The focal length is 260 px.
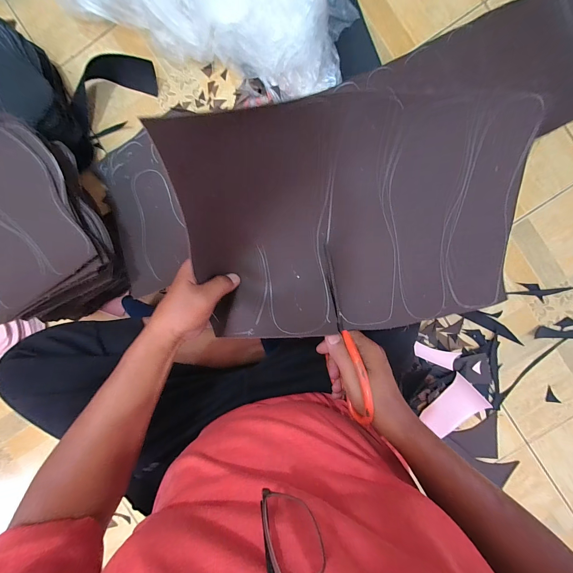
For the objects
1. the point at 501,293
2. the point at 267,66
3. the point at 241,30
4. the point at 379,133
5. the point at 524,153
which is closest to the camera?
the point at 379,133

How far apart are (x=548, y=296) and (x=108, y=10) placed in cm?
100.4

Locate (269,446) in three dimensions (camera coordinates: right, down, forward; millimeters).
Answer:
(-18, 165, 269)

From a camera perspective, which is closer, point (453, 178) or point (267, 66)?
point (453, 178)

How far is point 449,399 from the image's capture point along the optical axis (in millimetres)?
521

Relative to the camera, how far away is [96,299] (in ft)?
1.600

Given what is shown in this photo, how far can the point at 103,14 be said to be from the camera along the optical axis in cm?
48.3

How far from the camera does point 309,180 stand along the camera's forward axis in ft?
0.954

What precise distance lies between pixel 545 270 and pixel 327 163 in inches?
21.14

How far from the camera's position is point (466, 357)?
52.5cm

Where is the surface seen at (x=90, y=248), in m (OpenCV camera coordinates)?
(-0.308, -0.060, 0.411)

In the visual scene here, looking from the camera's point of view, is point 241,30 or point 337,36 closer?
point 241,30

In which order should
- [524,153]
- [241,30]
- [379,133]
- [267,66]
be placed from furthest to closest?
[267,66] → [241,30] → [524,153] → [379,133]

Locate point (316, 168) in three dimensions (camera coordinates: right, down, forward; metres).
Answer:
(0.032, -0.129, 0.284)

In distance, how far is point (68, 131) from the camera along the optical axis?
519mm

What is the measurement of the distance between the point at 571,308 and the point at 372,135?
0.574 m

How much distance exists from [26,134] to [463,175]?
2.092 feet

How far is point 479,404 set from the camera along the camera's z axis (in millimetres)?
517

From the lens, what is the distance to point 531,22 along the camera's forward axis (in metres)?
0.503

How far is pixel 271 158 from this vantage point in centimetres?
26.6

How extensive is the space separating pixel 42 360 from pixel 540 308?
2.836 ft

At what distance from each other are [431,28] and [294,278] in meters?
0.613

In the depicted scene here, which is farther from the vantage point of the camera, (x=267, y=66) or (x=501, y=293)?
(x=267, y=66)
